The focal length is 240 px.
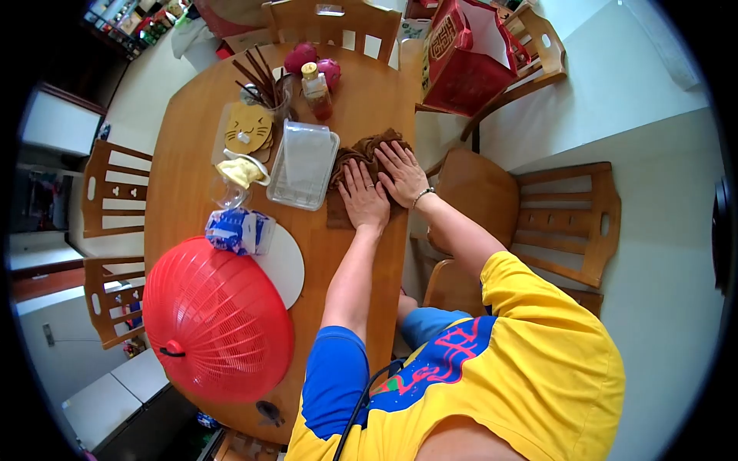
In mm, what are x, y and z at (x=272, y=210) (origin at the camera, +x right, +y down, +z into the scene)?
(-246, -60, 548)

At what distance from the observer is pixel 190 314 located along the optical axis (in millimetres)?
355

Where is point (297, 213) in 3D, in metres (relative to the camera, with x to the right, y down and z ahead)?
(-0.179, -0.050, 0.551)

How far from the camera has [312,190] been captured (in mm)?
529

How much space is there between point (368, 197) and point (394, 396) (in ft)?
1.323

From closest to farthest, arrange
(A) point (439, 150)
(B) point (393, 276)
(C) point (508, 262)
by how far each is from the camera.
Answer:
(C) point (508, 262), (B) point (393, 276), (A) point (439, 150)

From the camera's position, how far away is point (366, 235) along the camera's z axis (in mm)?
476

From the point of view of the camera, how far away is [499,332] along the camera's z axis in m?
0.242

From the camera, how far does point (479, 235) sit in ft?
1.259

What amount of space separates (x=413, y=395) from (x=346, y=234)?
0.382m

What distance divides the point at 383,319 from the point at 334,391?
1.133ft

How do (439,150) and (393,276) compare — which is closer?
(393,276)

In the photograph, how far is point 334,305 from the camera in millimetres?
337

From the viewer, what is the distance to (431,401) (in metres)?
0.204

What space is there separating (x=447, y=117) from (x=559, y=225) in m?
1.068

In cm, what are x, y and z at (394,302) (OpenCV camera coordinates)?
(5.7, 16.7, 56.4)

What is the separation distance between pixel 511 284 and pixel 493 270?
0.052 meters

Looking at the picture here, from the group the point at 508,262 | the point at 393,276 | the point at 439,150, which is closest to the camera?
the point at 508,262

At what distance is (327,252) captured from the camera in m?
0.553

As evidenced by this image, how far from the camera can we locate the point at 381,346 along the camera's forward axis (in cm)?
56.4

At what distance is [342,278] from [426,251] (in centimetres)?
101.3
